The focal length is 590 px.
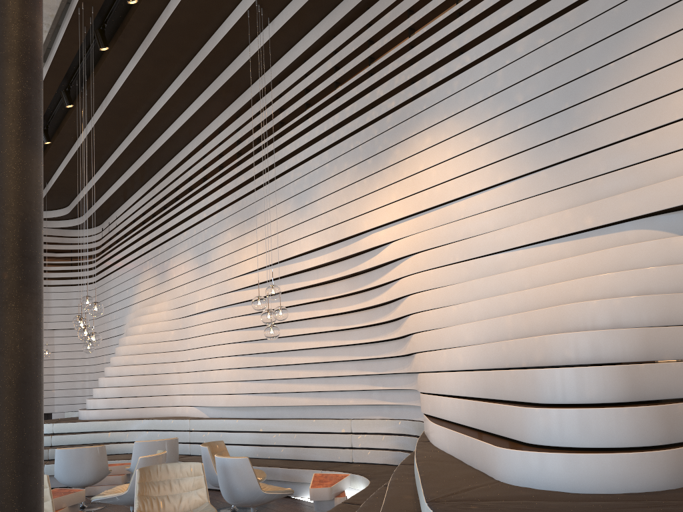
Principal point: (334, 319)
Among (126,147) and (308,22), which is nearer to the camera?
(308,22)

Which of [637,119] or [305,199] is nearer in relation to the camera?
[637,119]

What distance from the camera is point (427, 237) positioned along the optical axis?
5221mm

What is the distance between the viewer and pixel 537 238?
4261 mm

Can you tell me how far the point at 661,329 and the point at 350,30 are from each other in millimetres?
4808

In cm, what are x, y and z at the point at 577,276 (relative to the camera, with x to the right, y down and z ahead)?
(159, -28, 386)

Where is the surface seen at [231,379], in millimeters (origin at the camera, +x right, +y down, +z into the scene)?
(-1462, 854, 8353)

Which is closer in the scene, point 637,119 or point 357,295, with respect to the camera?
point 637,119

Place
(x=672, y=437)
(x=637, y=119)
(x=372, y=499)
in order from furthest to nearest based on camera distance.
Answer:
(x=372, y=499)
(x=637, y=119)
(x=672, y=437)

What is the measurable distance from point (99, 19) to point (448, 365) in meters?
6.36

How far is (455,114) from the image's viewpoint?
5.00 metres

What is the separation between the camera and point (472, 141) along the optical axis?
15.8ft

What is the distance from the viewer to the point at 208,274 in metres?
8.89

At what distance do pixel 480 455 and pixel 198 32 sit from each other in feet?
21.3

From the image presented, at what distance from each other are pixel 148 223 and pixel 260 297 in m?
5.89

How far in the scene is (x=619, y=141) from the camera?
12.7 feet

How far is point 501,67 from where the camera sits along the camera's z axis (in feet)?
15.1

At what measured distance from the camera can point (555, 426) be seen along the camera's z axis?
2.64 meters

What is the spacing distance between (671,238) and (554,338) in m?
1.00

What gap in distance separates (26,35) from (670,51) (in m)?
3.62

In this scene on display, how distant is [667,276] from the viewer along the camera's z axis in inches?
130

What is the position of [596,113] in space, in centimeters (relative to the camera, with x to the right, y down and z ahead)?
(177, -139, 396)

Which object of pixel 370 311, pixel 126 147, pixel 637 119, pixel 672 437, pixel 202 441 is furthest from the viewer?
pixel 126 147
